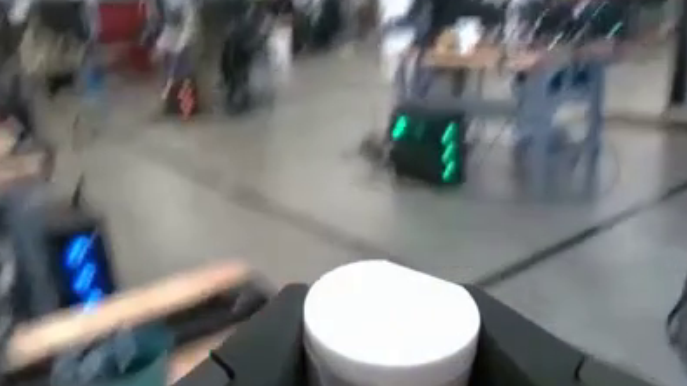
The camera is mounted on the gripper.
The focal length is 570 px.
How big is the depth gap between pixel (546,101) and pixel (277,364)? A rough figure will do. Answer in a sentence.
Answer:
The depth offset of pixel (546,101) relative to pixel (277,364) is 3.2 m.
Depth of pixel (306,233) from the viewer? A rough figure will do. Tell me briefly.
Answer:
Pixel (306,233) has a depth from the camera of 3.2 m.
how far away is pixel (326,216) from the camera in this shot
A rough figure will do. Tell me briefly.
Answer:
In camera coordinates, pixel (326,216) has a depth of 3.5 m.
